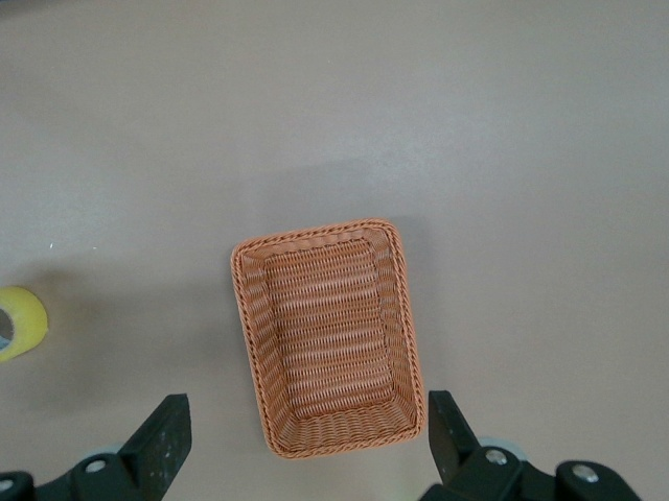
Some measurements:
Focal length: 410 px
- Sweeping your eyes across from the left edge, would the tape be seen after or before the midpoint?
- before
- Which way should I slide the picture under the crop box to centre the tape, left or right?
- right
